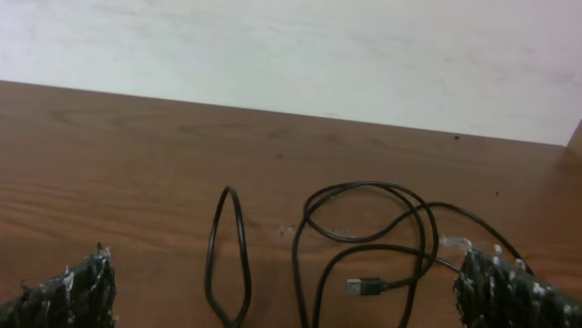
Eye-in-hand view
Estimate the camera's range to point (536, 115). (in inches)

Roughly 25.2 inches.

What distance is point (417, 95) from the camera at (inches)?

Roughly 24.0 inches.

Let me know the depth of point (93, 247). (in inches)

Roughly 11.9 inches.

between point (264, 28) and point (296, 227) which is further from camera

Point (264, 28).

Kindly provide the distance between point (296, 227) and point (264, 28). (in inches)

Roughly 13.0 inches.

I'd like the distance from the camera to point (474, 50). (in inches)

Roughly 22.6 inches.

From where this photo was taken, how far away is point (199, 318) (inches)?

Roughly 10.3 inches.

